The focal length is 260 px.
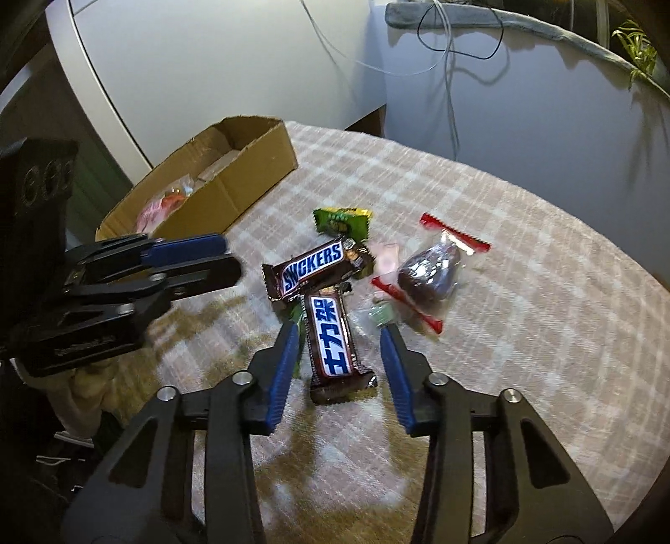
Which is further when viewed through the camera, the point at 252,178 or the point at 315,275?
the point at 252,178

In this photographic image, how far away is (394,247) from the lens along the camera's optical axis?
19.6 cm

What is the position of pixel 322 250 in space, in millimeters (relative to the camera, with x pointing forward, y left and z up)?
(191, 11, 10)

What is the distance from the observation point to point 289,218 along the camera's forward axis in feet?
0.809

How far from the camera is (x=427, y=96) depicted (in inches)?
21.47

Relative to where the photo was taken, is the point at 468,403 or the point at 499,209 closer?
the point at 468,403

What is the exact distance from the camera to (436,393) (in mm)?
70

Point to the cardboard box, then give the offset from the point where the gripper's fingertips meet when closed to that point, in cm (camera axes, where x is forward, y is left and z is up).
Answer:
[235, 184], offset (10.7, 10.3, 11.7)

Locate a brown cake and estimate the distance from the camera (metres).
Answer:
(431,276), 0.149 metres

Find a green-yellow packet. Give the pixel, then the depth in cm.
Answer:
[342,219], 20.2 cm

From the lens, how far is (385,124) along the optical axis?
72.3cm

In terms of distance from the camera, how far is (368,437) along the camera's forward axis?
0.127m

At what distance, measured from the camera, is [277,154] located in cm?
26.3

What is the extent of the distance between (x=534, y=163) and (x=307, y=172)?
56.2 cm

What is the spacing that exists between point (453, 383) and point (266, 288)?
147mm

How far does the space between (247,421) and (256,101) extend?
49.2 centimetres

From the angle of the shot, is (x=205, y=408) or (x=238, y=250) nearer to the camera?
(x=205, y=408)

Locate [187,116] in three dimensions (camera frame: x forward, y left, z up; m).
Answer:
(0.312, 0.238, 0.235)

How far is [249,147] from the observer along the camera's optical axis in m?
0.228

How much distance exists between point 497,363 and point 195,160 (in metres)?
0.435
